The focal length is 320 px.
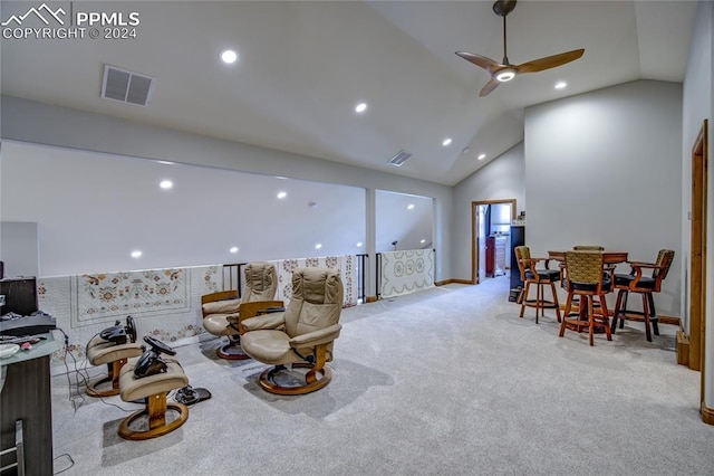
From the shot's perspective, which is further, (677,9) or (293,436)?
(677,9)

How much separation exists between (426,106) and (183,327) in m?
4.87

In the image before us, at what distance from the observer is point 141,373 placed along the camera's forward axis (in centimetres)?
236

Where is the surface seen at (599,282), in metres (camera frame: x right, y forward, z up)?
(2.99, 3.98, -0.54)

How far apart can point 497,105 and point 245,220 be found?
17.0 ft

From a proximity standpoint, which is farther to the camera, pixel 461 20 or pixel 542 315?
pixel 542 315

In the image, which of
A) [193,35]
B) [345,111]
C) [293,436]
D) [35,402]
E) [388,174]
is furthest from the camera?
[388,174]

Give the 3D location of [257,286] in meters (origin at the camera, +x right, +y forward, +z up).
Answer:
(-1.32, 4.26, -0.64)

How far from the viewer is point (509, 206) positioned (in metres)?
11.4

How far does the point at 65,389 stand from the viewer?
9.98 feet

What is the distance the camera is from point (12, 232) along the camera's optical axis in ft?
13.4

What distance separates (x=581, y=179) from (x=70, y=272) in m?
8.42

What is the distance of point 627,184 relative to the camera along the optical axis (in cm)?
529

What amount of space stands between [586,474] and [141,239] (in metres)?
6.04

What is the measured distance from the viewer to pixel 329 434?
2289 millimetres

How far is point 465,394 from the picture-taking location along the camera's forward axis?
2820 millimetres

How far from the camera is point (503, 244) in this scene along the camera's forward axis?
37.0 ft

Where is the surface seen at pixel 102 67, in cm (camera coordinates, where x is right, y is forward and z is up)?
(-236, 300, 158)

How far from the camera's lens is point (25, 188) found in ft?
12.8

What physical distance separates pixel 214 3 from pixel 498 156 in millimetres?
7209

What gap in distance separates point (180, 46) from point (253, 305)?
105 inches

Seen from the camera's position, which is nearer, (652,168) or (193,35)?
(193,35)

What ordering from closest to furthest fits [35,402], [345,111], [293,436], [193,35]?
1. [35,402]
2. [293,436]
3. [193,35]
4. [345,111]
